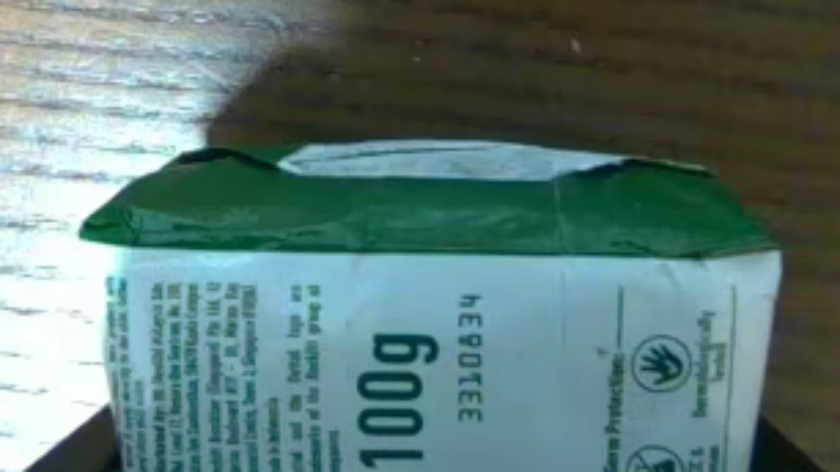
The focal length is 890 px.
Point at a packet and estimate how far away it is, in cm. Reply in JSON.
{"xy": [437, 336], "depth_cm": 6.6}
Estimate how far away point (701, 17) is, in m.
0.089
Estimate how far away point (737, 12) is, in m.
0.088
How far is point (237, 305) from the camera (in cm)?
6.6
